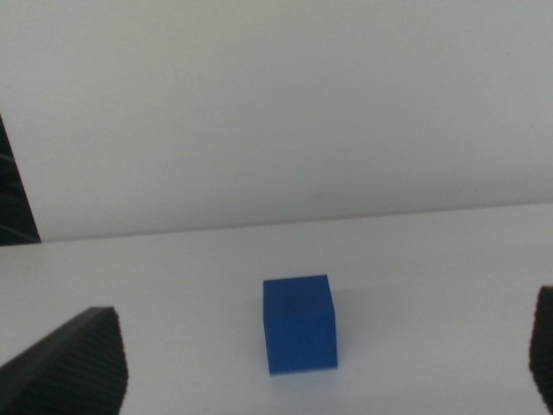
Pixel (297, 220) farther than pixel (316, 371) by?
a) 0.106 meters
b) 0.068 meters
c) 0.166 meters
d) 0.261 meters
d
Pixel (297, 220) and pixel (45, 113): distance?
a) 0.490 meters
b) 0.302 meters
b
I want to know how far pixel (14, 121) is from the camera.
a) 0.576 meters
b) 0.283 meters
a
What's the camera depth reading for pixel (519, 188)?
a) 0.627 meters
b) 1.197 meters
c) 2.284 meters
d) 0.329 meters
a
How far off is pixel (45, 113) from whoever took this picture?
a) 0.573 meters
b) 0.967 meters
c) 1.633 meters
a
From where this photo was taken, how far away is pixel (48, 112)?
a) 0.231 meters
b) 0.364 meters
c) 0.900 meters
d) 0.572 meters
d
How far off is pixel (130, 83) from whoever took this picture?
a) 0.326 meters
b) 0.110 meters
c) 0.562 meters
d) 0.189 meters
c
